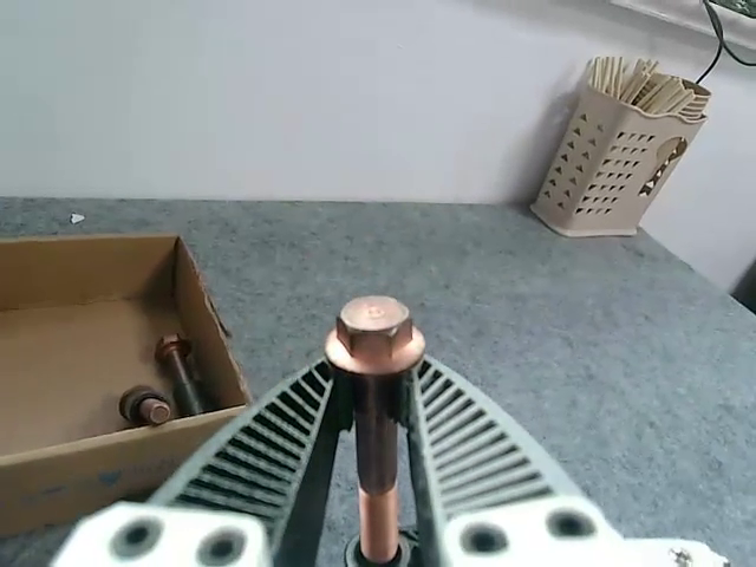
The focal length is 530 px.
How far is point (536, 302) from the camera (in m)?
0.498
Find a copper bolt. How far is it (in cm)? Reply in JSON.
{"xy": [376, 343], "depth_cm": 11.3}
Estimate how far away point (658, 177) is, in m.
0.674
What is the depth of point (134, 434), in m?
0.218
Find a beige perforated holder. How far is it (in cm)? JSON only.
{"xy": [620, 154], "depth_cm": 61.2}
